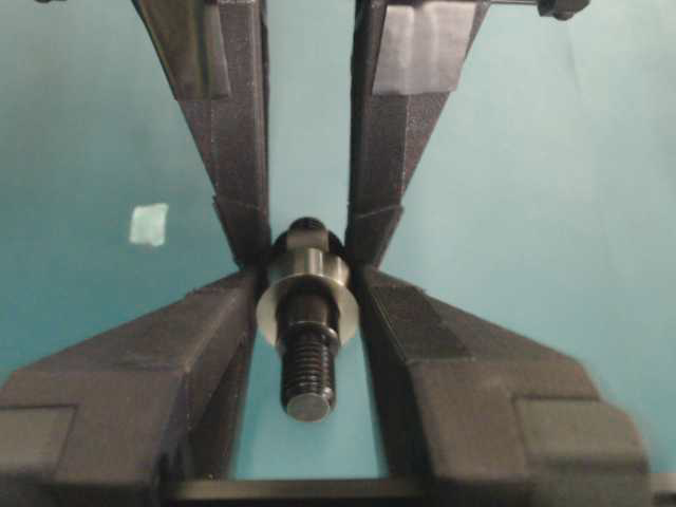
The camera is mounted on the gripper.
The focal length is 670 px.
Q: Judging by the image, how wide do you think the small pale scrap is (cm)?
A: about 1.3 centimeters
Q: farther from camera: the small pale scrap or the tiny silvery-grey thick-walled metal washer?
A: the small pale scrap
Q: From where the camera stands, is the small dark-grey stepped metal shaft or the teal cloth worktop closer?
A: the small dark-grey stepped metal shaft
